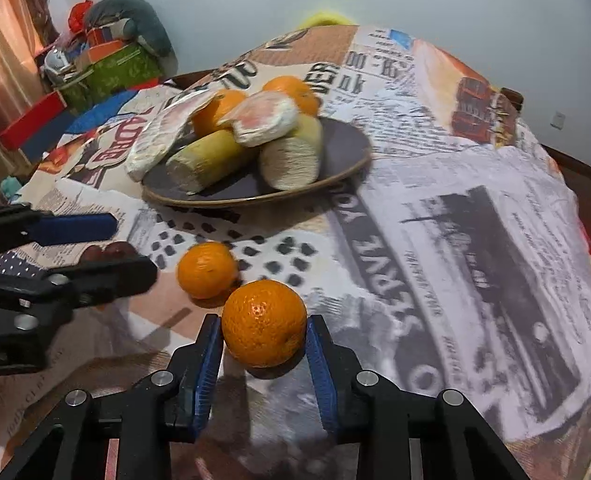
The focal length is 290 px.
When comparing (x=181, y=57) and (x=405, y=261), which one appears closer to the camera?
(x=405, y=261)

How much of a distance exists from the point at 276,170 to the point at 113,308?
0.134 metres

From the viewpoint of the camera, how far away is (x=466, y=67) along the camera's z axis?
40.2cm

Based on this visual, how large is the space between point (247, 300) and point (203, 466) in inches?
3.11

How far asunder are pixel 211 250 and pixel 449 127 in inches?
10.98

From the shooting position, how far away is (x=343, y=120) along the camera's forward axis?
0.310 metres

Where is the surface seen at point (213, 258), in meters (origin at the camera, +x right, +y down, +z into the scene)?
(-0.042, 0.009, 0.146)

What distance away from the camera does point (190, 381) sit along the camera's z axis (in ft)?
0.235

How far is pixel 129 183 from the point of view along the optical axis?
0.769 ft

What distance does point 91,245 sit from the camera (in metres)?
0.194

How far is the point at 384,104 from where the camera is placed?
0.326 meters

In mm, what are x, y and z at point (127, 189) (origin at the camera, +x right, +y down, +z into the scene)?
(-151, -48, 230)

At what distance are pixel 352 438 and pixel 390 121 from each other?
0.303 m

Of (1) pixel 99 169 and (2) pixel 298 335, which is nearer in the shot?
(2) pixel 298 335

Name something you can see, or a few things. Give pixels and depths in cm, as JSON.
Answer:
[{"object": "bigger mandarin", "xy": [264, 321], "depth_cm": 10.2}, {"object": "plate", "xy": [344, 150], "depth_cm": 21.9}]

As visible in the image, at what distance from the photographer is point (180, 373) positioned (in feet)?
0.243

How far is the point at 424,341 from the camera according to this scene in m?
0.126

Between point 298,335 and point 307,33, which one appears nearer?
point 298,335
